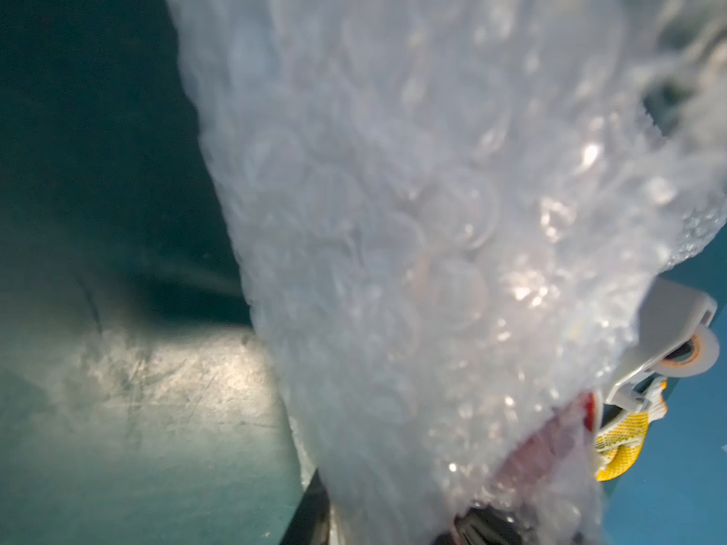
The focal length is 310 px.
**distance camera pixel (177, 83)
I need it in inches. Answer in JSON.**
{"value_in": 3.3}

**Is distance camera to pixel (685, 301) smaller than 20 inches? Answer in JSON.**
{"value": true}

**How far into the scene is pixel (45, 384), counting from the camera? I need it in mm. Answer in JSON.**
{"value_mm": 91}

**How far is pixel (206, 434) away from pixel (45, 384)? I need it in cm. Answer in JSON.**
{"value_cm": 5.3}

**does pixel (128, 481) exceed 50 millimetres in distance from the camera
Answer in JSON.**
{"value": true}

